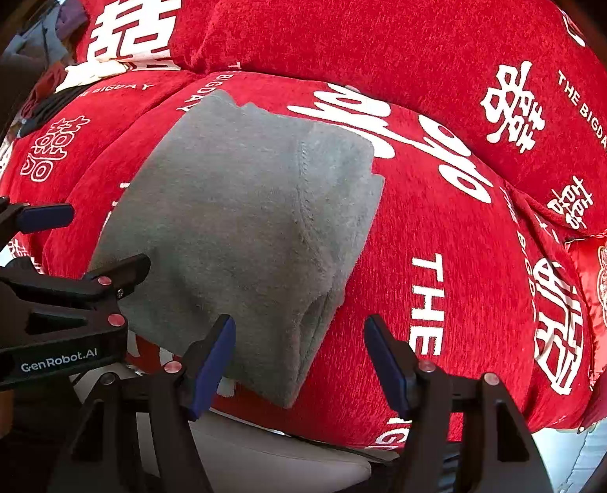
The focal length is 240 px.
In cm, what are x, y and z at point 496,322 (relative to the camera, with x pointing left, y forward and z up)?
(-23.5, 21.1, -8.9)

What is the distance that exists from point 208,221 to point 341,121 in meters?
0.27

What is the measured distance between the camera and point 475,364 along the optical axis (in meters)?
0.19

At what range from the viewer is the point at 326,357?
18.6cm

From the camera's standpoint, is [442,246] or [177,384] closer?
[177,384]

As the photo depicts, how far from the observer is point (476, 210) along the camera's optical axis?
29.0 centimetres

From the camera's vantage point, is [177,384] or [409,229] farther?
[409,229]

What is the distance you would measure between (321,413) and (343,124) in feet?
1.19

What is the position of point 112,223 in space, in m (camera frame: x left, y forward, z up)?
(0.157, 0.153, 0.021)

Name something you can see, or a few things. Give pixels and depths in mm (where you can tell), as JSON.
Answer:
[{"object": "garment", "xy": [246, 233], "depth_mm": 160}, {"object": "red back cushion", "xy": [383, 36]}]

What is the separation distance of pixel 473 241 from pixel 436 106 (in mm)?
272

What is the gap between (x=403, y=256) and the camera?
0.23m

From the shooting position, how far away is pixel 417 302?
8.22 inches

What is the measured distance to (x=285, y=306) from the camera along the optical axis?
0.14 meters

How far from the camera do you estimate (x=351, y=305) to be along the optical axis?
0.663 feet

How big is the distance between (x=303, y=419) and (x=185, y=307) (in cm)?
14.8

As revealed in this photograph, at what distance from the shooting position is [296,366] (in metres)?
0.14

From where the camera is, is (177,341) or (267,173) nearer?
(177,341)
